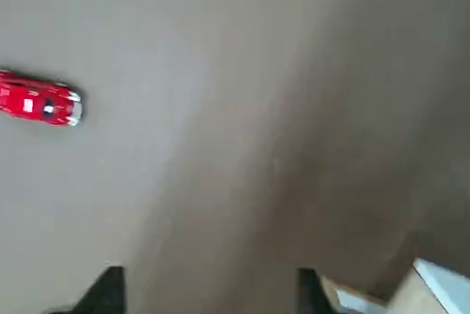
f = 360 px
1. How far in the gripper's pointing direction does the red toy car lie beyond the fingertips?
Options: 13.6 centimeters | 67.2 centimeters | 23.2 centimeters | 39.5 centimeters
23.2 centimeters
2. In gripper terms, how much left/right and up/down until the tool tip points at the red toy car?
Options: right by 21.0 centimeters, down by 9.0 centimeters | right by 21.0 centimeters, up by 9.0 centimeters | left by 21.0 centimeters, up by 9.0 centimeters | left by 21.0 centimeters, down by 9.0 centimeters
left by 21.0 centimeters, up by 9.0 centimeters
